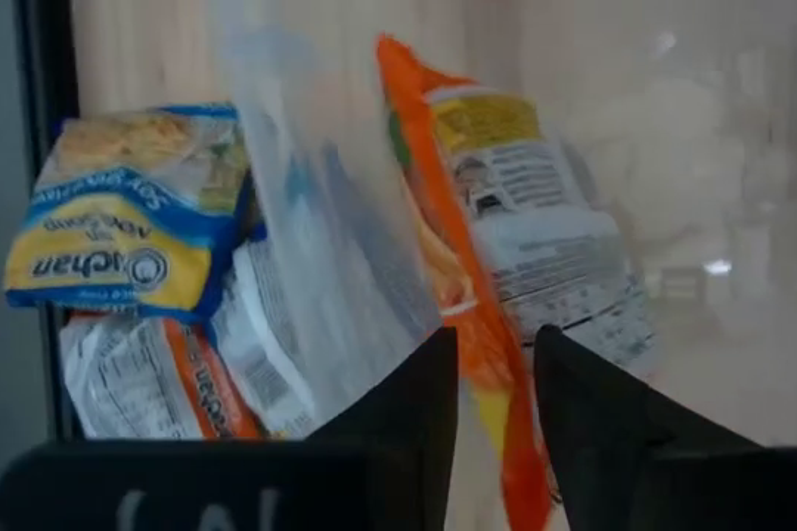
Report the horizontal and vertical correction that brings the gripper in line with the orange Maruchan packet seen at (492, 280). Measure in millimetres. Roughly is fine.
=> 3 mm to the left and 16 mm up.
